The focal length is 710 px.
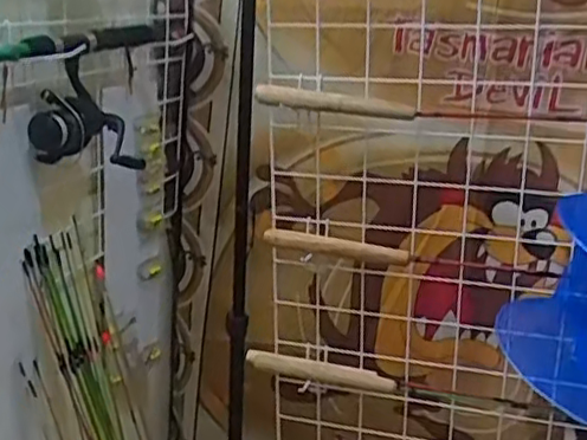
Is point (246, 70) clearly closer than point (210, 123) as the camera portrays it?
Yes

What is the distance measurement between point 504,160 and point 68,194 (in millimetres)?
526

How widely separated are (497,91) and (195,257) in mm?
492

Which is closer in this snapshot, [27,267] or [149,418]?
[27,267]

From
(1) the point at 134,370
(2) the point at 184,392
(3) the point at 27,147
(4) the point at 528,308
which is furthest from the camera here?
(2) the point at 184,392

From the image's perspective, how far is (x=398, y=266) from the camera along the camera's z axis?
0.836m

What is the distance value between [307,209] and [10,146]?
1.445 ft

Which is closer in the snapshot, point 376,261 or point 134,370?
point 376,261

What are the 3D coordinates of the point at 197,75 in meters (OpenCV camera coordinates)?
(-0.141, -0.212, 1.034)

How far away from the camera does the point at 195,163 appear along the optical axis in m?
1.057

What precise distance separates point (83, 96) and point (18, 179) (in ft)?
0.365

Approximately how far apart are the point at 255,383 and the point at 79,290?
0.369 metres

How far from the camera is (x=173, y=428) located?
46.12 inches

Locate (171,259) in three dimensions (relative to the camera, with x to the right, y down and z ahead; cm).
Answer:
(-19.1, 6.2, 110.2)

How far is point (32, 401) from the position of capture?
0.784 meters

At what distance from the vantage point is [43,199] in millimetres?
765

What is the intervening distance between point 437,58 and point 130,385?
591 millimetres

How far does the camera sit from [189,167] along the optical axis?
1.061 m

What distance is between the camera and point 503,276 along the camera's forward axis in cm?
83.1

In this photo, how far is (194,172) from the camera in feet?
3.488

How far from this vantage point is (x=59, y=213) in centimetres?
79.7

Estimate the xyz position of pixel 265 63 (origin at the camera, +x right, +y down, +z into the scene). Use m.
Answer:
(-0.032, -0.183, 0.825)

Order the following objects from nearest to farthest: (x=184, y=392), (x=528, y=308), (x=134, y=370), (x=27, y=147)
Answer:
(x=27, y=147) → (x=528, y=308) → (x=134, y=370) → (x=184, y=392)
